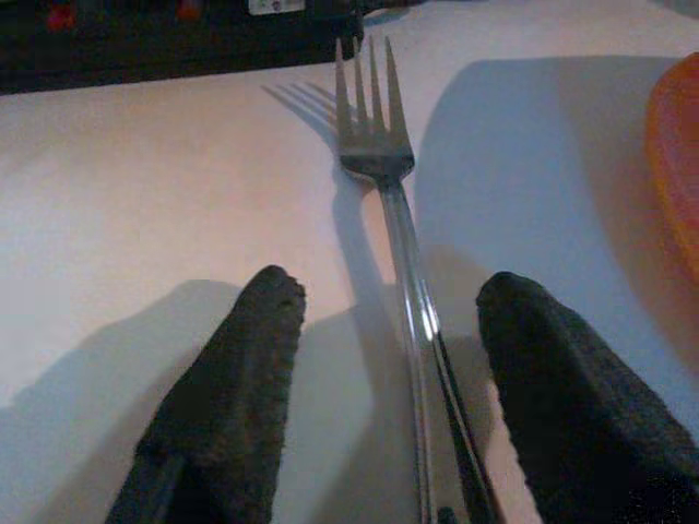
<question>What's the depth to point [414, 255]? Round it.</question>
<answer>approximately 5 inches</answer>
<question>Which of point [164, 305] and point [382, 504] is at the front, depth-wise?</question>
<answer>point [382, 504]</answer>
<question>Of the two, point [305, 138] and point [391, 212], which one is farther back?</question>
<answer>point [305, 138]</answer>
